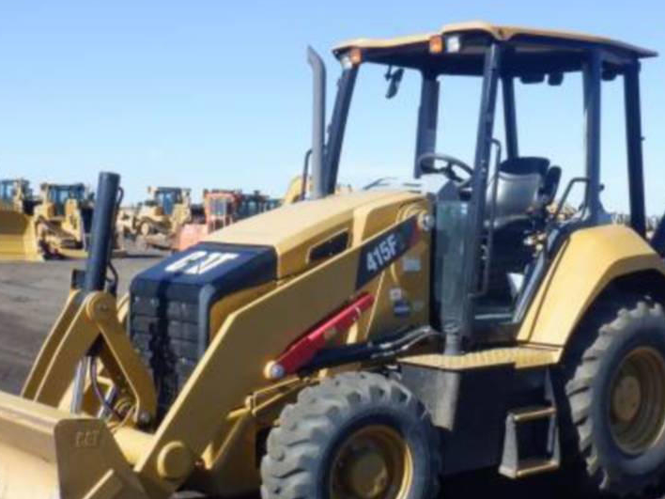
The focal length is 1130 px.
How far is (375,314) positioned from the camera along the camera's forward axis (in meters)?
5.85

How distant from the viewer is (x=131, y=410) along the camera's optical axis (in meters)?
5.65

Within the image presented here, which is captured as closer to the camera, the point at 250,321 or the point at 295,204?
the point at 250,321

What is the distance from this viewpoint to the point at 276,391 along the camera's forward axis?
212 inches

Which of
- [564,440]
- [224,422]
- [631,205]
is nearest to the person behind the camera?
[224,422]

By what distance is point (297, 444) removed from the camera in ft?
16.3

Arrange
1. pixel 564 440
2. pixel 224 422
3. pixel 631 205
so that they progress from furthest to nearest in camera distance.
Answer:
1. pixel 631 205
2. pixel 564 440
3. pixel 224 422

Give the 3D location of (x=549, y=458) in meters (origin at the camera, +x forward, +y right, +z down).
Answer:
(6.13, 1.20, 1.15)

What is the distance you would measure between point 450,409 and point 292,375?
2.74 ft

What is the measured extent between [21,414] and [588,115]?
3.76 m

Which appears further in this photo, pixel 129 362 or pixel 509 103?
pixel 509 103

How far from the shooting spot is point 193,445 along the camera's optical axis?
5.00 m

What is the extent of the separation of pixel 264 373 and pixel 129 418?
797 mm

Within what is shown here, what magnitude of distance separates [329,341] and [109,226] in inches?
48.2

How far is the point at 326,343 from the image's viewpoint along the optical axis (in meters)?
5.63

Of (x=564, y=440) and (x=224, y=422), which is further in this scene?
(x=564, y=440)

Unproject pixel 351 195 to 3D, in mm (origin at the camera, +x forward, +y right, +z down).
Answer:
(6321, 108, -297)

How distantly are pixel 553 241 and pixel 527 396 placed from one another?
99 cm

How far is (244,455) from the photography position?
17.6 feet

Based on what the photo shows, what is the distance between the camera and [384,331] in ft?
19.4

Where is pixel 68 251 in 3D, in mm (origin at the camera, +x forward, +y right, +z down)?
(33953, -7953, 68)

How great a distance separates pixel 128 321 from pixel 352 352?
4.05 feet

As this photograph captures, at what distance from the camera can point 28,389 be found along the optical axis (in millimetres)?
5802
